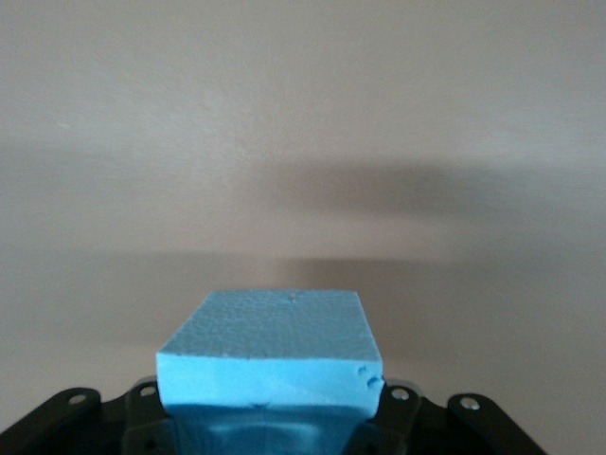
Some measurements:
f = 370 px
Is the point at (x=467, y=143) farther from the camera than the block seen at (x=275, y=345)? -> Yes.
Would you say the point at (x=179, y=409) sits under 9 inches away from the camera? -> Yes.
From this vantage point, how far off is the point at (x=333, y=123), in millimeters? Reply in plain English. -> The point at (x=333, y=123) appears at a camera distance of 211 millimeters.
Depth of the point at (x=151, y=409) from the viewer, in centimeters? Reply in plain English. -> The camera sees the point at (x=151, y=409) at a depth of 10.3 centimeters.
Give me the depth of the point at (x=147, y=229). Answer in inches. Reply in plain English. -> The point at (x=147, y=229) sits 8.7 inches from the camera.
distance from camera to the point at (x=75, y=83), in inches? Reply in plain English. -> In this image, the depth of the point at (x=75, y=83) is roughly 8.1 inches.
